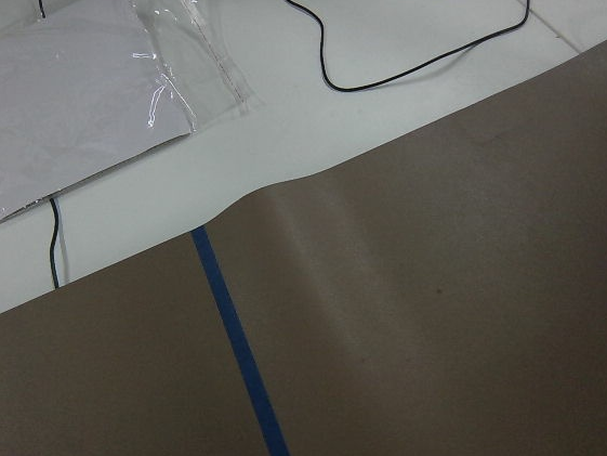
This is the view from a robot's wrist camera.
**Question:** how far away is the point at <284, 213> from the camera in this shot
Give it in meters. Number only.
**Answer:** 0.342

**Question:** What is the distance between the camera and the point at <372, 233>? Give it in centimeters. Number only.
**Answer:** 32.5

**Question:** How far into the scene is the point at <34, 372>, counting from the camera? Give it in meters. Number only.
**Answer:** 0.309

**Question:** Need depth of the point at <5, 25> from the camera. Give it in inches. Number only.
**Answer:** 26.7

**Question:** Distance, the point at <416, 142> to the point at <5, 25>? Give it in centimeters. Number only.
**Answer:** 61.9

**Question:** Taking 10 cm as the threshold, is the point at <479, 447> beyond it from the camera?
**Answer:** Yes.

